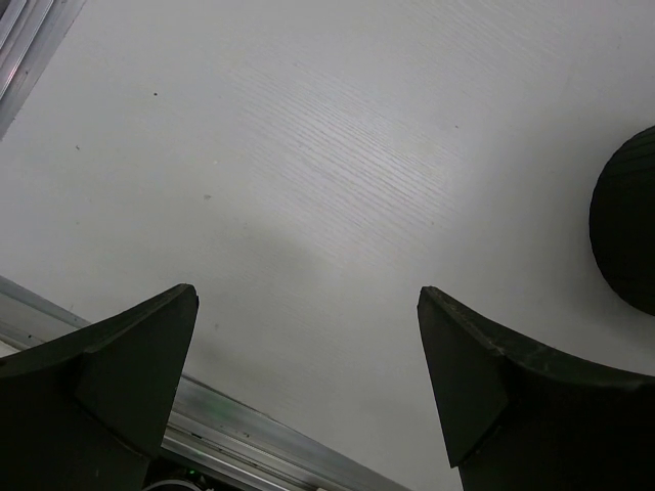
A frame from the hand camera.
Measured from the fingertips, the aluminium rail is 0.243 m away.
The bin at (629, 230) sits 0.301 m from the gripper's fingertips.
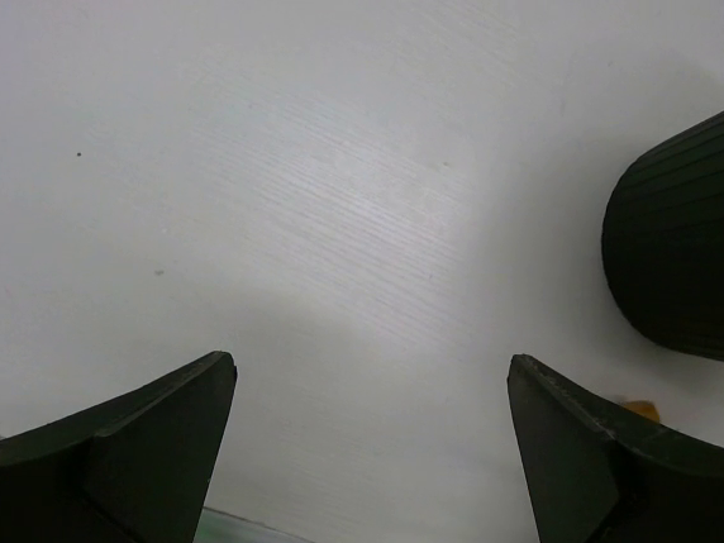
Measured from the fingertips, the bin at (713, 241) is 0.244 m away.
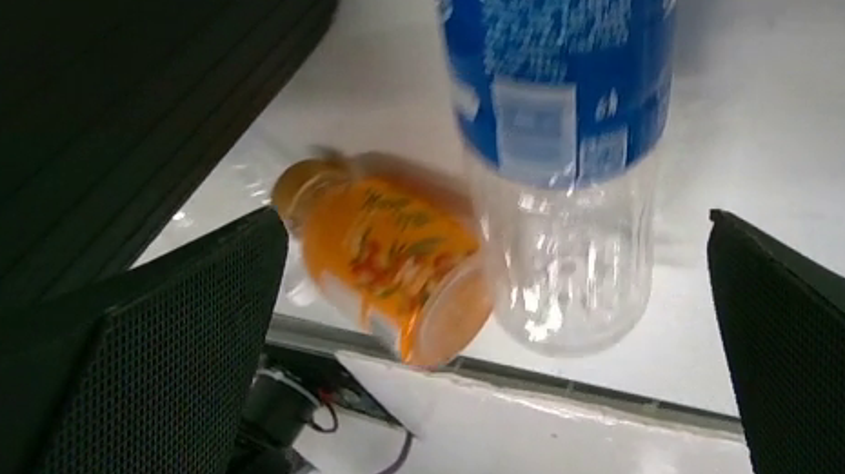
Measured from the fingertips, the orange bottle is 0.165 m away.
